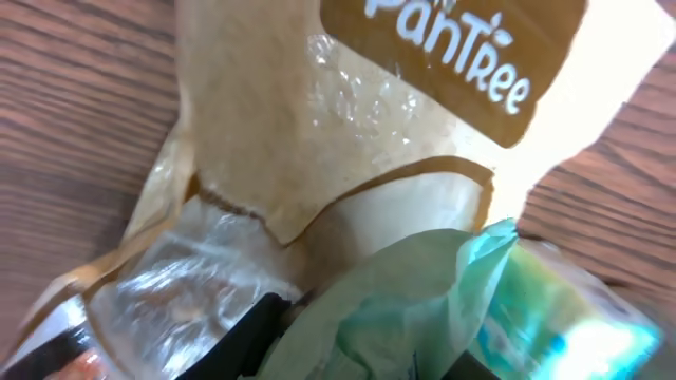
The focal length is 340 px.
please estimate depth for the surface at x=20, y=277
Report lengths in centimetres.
14 cm

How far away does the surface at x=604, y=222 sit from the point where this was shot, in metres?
0.15 m

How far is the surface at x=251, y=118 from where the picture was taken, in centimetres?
11 cm

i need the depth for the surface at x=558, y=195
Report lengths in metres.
0.14 m

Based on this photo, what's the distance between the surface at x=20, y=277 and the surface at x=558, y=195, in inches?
9 in

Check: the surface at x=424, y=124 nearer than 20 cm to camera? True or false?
true

